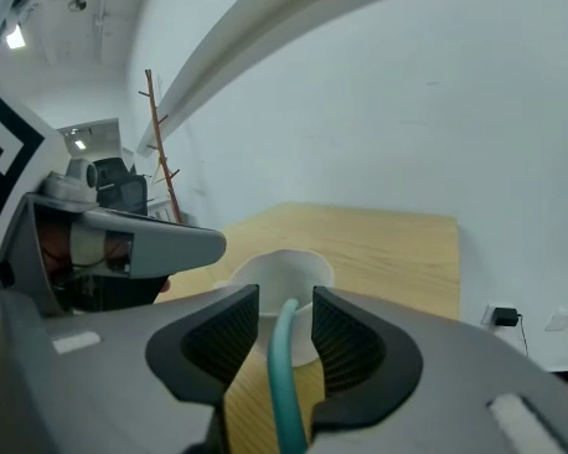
Query: Estimate how far the surface at [401, 89] lies from the surface at [447, 289] in the physical scene. (Unit: cm)
Result: approximately 43.4 cm
Query: Is the surface at [335, 62] nearer to the point the photo was taken from than the surface at [417, 263]? (Y/N)
Result: N
Query: Is the surface at [340, 179] set back farther from the camera than the surface at [354, 240]? (Y/N)
Result: Y
